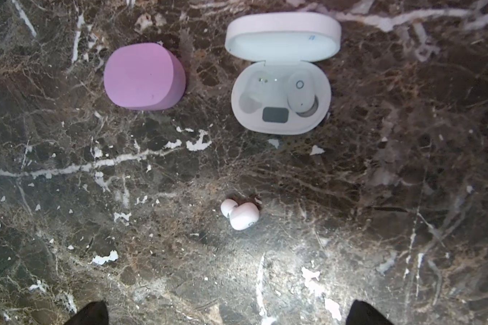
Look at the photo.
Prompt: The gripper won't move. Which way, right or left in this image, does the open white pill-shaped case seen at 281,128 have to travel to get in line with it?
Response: Left

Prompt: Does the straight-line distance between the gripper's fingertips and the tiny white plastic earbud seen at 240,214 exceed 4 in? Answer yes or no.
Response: No

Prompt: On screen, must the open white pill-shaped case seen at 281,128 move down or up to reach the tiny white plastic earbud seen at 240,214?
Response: Down

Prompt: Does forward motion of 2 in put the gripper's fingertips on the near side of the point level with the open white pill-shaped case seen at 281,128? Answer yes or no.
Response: Yes

